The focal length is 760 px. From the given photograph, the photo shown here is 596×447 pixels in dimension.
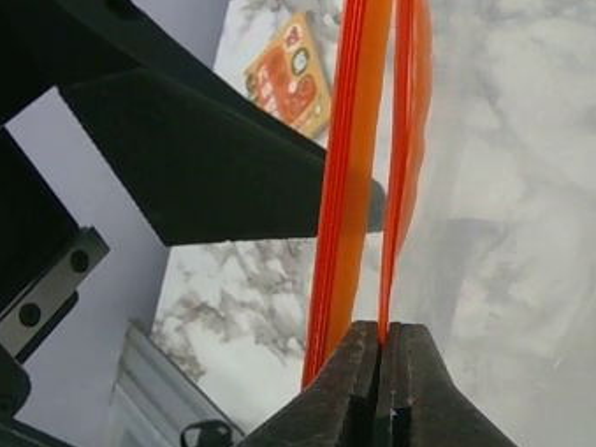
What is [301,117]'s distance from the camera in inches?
22.83

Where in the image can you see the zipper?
[377,80]

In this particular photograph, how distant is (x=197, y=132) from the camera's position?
0.596ft

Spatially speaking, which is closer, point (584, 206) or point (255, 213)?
point (255, 213)

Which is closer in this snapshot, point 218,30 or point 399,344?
point 399,344

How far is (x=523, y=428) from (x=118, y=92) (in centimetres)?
28.9

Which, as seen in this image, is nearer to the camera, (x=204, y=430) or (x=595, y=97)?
(x=595, y=97)

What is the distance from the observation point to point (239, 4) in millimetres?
698

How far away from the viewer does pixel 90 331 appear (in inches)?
31.07

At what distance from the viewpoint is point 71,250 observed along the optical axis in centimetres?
21.0

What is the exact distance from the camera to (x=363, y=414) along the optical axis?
9.9 cm

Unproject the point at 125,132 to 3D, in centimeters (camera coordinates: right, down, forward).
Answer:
(-4.0, -2.2, 19.3)

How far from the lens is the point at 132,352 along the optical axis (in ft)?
2.598

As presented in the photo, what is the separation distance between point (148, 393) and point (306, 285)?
267mm

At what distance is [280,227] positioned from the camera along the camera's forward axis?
0.624 feet

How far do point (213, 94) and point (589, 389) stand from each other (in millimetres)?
262

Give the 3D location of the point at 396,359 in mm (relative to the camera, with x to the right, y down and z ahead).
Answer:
(16, 21, 118)

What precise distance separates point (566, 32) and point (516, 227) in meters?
0.108
